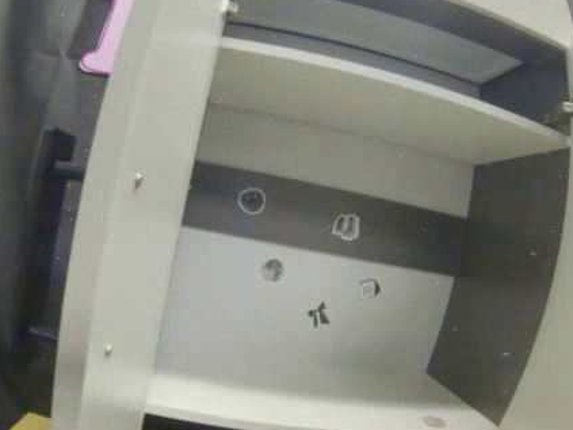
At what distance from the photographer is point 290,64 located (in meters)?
0.493

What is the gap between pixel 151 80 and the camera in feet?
0.636

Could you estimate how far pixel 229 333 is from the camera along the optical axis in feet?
2.360

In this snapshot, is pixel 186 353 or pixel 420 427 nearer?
pixel 420 427

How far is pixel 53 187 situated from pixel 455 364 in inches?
35.79

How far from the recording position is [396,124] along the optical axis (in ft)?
2.100

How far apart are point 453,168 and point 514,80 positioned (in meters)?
0.221

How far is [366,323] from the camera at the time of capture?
738 millimetres

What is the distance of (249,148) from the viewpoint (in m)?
0.736

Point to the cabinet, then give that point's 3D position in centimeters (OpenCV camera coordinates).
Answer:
(352,151), at (11.9, -12.6, 74.8)

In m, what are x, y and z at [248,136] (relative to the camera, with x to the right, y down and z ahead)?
(-0.062, -0.154, 0.737)

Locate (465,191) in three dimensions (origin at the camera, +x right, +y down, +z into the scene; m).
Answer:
(0.337, -0.051, 0.762)

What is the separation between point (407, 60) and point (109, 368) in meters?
0.753

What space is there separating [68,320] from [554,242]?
1.870 feet

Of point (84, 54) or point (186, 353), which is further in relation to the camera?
point (84, 54)

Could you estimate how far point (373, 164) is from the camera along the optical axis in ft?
2.461

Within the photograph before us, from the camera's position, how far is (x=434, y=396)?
611 mm

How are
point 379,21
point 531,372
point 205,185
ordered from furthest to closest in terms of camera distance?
1. point 205,185
2. point 379,21
3. point 531,372
